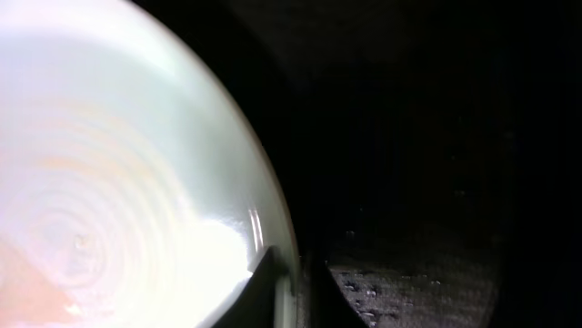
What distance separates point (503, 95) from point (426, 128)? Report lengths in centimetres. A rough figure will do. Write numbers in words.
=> Two centimetres.
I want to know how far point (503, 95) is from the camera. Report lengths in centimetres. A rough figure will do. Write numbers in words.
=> Eight centimetres.
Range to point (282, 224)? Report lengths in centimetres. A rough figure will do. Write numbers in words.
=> Ten centimetres.
